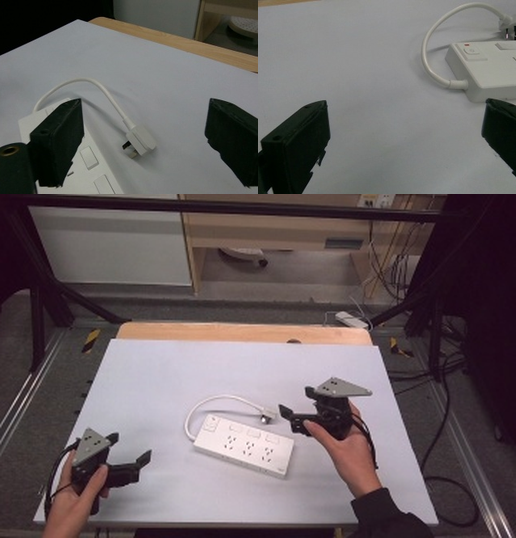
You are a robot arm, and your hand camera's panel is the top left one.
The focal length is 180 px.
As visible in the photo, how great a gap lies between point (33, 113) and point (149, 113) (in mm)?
183

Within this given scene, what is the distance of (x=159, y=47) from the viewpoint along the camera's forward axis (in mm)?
428

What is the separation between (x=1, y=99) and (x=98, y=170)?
26.7 centimetres

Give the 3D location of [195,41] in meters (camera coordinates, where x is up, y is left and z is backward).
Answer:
(0.150, -0.181, -0.474)

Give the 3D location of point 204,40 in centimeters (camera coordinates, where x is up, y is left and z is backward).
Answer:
(51.7, -69.5, -160.6)

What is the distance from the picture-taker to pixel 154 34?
51.9cm

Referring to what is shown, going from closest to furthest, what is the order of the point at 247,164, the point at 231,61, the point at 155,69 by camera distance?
the point at 247,164, the point at 155,69, the point at 231,61

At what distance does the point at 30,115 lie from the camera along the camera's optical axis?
26.9cm

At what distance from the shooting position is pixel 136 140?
0.214m

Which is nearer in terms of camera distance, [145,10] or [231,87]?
[231,87]

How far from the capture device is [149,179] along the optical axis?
0.213 m

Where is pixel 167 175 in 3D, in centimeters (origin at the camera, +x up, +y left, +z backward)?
(-9.7, -4.7, -21.4)

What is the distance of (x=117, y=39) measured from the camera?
474mm

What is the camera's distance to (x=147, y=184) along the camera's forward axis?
0.209 m

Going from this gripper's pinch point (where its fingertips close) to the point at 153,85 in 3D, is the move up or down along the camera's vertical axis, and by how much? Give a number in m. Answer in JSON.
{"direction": "up", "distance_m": 0.029}

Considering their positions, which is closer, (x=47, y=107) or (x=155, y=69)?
(x=47, y=107)

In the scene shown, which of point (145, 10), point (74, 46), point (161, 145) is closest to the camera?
point (161, 145)

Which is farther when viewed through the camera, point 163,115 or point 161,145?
point 163,115

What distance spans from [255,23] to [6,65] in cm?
190.4

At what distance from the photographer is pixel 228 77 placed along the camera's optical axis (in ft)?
1.089

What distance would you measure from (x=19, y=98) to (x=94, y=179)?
0.793 feet

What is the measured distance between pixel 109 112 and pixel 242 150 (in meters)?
0.235

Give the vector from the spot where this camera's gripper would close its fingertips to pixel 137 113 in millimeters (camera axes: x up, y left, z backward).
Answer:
(-21, -5, -175)

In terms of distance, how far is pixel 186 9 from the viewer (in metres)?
1.336

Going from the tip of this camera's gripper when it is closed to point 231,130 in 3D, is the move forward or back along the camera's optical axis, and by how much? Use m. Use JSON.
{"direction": "back", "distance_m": 0.033}

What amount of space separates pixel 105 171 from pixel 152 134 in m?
0.089

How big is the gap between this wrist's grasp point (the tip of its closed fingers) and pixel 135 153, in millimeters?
136
